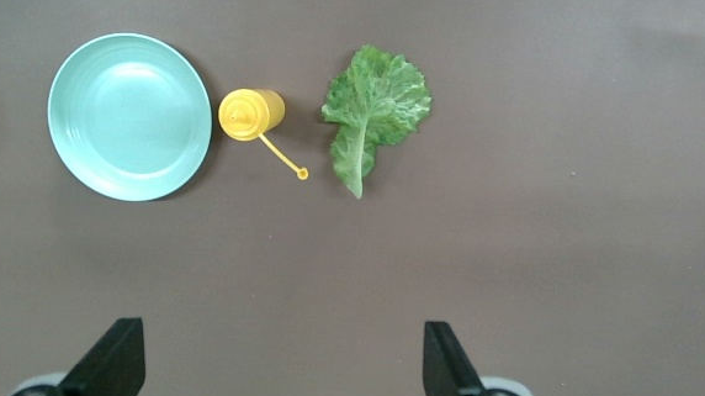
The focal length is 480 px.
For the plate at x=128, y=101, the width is 7.7 inches.
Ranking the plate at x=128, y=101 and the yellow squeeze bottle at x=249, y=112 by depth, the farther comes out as the plate.
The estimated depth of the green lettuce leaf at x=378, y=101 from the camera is 21.7 inches.
